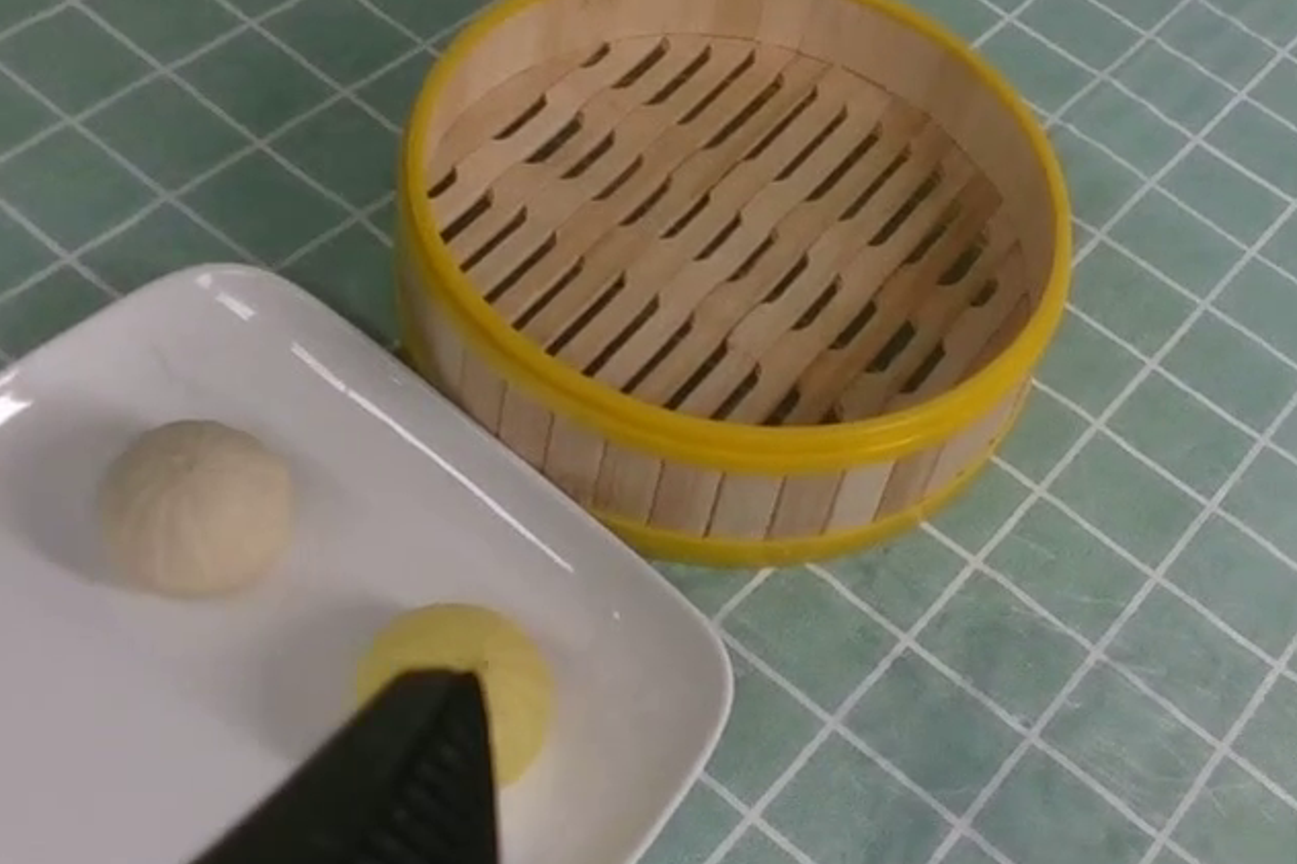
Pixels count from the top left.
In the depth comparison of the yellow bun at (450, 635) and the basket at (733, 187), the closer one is the yellow bun.
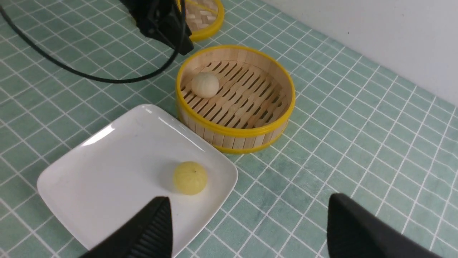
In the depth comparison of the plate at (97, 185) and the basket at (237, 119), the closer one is the plate.
